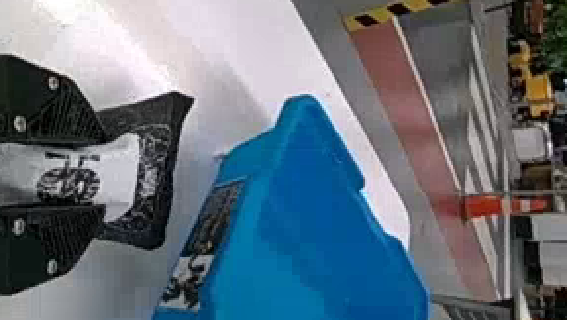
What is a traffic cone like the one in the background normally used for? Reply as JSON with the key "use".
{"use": "marking off an area or warning people of a hazard"}

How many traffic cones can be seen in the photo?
There is one traffic cone.

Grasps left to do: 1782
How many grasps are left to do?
There are 1782 grasps left to do.

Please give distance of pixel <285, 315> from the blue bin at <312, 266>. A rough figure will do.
6 centimeters

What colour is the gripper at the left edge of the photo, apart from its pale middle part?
The gripper is black.

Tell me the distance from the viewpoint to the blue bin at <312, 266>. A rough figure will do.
42 centimeters

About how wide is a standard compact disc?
A standard compact disc is about 12 centimetres across.

